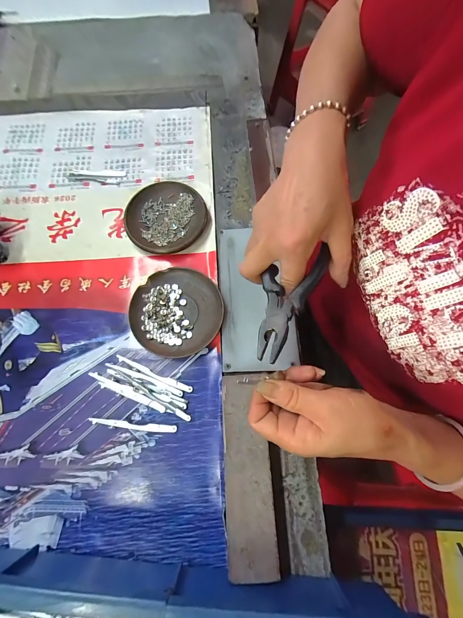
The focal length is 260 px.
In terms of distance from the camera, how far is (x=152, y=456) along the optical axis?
293mm

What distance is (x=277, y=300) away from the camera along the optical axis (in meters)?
0.242

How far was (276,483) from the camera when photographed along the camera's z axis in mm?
284

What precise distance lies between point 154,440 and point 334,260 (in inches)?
10.88

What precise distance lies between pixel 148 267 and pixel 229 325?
141 millimetres

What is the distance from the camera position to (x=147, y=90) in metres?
0.462

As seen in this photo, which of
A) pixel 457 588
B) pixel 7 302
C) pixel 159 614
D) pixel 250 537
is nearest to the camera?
pixel 159 614

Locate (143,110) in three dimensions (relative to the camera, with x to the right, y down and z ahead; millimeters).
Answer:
(-151, -338, 441)

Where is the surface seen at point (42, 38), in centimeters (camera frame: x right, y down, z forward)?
(-38.2, -54.7, 52.2)

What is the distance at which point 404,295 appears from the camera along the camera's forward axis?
0.224 metres

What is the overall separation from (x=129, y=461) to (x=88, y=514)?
0.064 m

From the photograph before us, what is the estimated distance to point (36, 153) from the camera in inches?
16.75

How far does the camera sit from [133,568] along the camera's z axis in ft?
0.850

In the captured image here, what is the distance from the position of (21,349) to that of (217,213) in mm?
318

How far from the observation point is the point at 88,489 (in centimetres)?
28.6

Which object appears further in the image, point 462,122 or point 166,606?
point 166,606

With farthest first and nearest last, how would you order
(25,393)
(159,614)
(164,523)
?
(25,393)
(164,523)
(159,614)

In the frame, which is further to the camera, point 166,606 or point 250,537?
point 250,537

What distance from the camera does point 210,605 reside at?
0.200m

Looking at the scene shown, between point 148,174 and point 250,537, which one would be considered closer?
point 250,537

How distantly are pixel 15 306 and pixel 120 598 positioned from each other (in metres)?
0.338

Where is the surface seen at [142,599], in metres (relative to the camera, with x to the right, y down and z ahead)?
(-0.069, 0.226, 0.201)

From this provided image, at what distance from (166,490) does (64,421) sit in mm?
143
